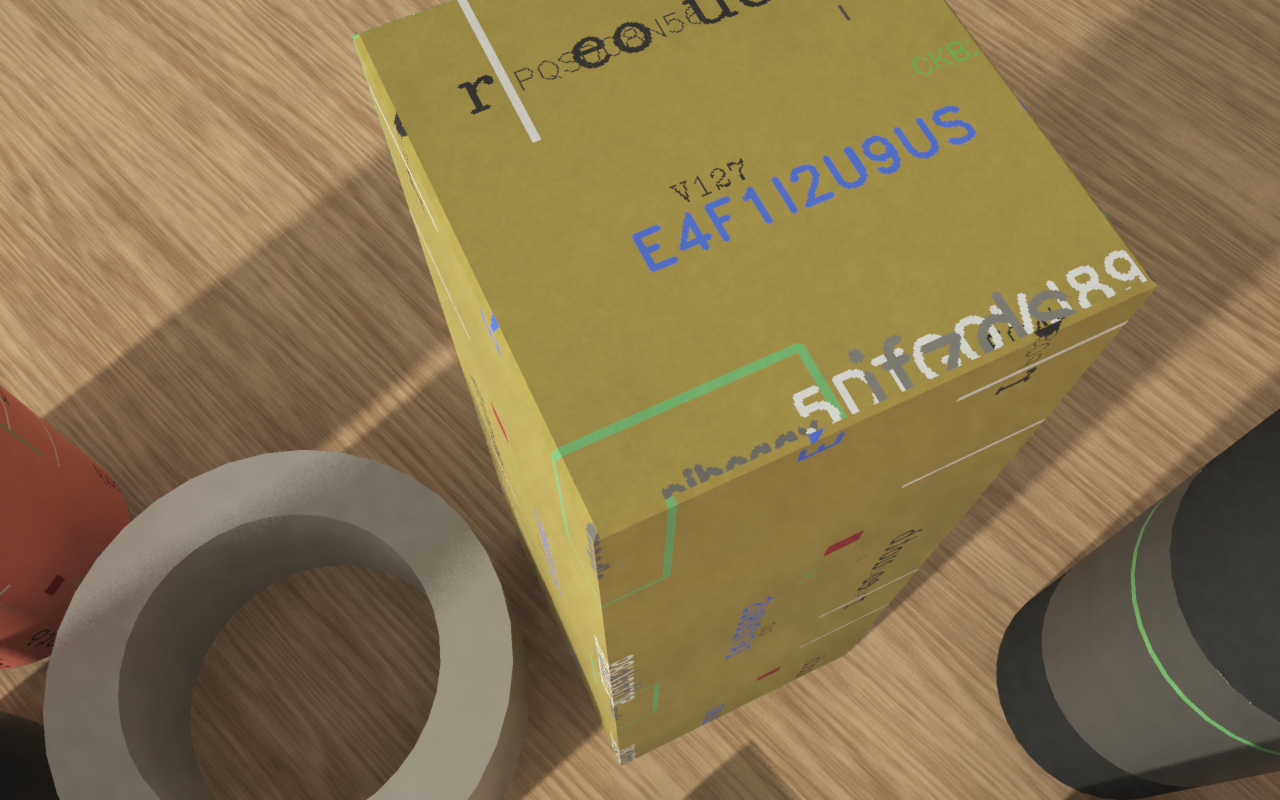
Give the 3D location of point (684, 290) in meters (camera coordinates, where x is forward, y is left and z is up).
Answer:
(0.128, -0.005, 0.012)

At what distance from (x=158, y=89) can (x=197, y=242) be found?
0.215 ft

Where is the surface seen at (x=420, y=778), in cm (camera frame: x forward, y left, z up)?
(26.5, 5.0, -8.7)

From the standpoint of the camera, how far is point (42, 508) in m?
0.282

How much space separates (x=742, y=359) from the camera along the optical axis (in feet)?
0.410

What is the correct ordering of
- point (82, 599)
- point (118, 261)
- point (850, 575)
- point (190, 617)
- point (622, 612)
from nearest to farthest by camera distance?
point (622, 612)
point (850, 575)
point (82, 599)
point (190, 617)
point (118, 261)

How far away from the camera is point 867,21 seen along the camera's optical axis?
5.65 inches

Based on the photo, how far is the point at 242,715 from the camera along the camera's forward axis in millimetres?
317

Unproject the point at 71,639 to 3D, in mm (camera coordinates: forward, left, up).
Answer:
(278, 136, -57)

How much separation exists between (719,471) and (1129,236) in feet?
1.004

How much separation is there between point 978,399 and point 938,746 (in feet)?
0.670

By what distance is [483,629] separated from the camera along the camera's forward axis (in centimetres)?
27.9

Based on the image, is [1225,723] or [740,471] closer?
[740,471]

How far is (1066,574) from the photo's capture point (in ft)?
0.955

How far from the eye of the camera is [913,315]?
12.7 cm

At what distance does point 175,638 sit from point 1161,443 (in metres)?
0.287

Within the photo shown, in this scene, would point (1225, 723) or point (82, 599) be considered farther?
point (82, 599)

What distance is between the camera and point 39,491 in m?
0.281

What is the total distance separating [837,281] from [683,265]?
17 millimetres

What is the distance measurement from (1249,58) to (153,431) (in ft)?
1.276

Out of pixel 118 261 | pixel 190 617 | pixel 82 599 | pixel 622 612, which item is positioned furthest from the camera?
pixel 118 261

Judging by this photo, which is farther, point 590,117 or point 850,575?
point 850,575

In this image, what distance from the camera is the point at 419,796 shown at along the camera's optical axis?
0.264m
